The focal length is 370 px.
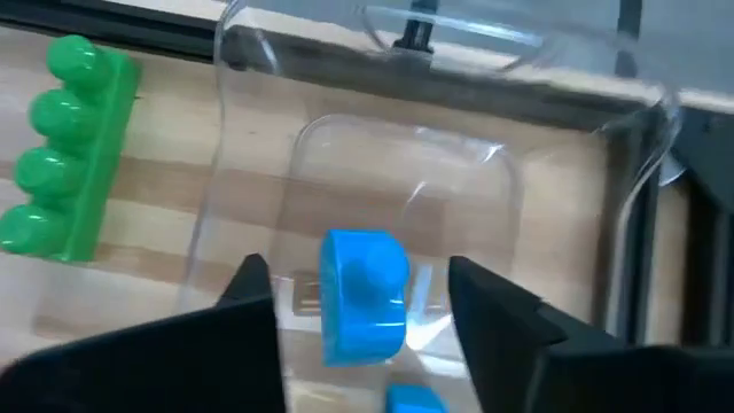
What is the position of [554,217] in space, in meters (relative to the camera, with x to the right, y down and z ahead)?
(0.114, 0.006, 0.236)

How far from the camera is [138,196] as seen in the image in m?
0.229

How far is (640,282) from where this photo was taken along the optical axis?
0.218 meters

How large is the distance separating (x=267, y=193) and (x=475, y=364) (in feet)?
0.578

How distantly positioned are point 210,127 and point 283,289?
4.41 inches

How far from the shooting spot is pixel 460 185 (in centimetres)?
23.6

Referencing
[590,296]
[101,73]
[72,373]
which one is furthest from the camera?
[590,296]

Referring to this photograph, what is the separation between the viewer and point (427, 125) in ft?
0.786

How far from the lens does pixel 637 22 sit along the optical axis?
24.4 centimetres

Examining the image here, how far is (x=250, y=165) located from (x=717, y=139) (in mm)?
284

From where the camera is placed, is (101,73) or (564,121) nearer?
(101,73)

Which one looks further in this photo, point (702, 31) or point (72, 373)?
point (702, 31)

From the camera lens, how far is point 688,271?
231 millimetres

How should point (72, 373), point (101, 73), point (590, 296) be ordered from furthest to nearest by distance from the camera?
point (590, 296) > point (101, 73) > point (72, 373)

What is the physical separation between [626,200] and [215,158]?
10.13 inches

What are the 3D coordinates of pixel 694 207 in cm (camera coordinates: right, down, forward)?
(20.3, 0.0, 23.4)

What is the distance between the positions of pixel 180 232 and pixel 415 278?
14.7 centimetres

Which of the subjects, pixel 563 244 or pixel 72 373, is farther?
pixel 563 244

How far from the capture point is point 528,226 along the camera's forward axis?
234 millimetres

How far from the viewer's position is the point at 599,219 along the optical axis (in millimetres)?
237

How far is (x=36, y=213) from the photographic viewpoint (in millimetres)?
192

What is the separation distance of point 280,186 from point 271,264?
0.048 metres

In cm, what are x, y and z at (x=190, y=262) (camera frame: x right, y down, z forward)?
(-11.2, 3.3, 22.6)
